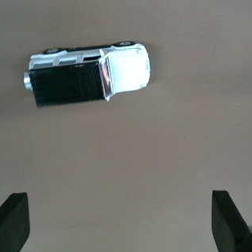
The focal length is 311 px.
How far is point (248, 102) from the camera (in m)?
0.385
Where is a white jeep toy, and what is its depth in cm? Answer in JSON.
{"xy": [86, 75], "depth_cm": 31.2}
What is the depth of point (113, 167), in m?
0.406
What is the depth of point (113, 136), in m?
0.389
